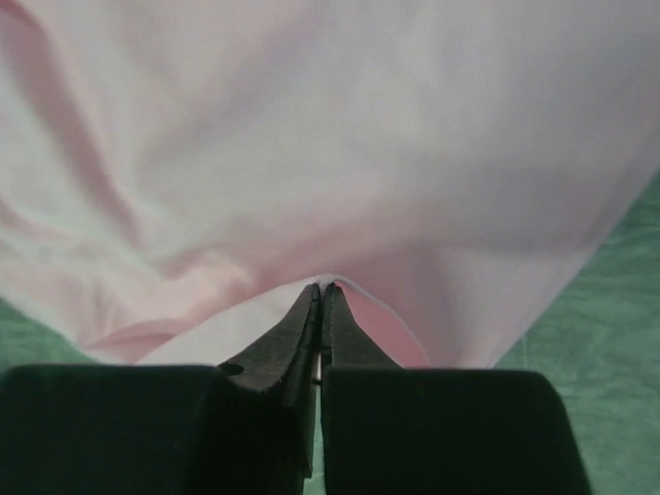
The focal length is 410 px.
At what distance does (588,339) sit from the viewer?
0.647 ft

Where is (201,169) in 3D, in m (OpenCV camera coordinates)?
(-0.071, -0.039, 0.210)

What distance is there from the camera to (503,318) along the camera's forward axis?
0.668 feet

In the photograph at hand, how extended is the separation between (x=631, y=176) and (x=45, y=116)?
0.903ft

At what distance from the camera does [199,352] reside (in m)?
0.268

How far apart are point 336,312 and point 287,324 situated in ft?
0.049

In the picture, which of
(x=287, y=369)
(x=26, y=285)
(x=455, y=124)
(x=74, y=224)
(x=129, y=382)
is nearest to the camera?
(x=129, y=382)

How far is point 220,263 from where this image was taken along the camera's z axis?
23.2 cm

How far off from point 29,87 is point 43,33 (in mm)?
27

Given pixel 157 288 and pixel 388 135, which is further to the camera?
pixel 157 288

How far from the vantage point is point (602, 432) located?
217 millimetres

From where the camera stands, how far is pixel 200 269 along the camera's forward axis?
238mm

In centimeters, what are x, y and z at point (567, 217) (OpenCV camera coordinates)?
(10.1, -1.2, 17.6)

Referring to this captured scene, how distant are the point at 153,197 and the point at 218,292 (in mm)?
66

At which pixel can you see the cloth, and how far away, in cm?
(309, 134), 18.9 cm

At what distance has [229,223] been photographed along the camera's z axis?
0.216 metres

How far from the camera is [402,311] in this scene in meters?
0.216

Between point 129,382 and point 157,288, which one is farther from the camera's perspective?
point 157,288
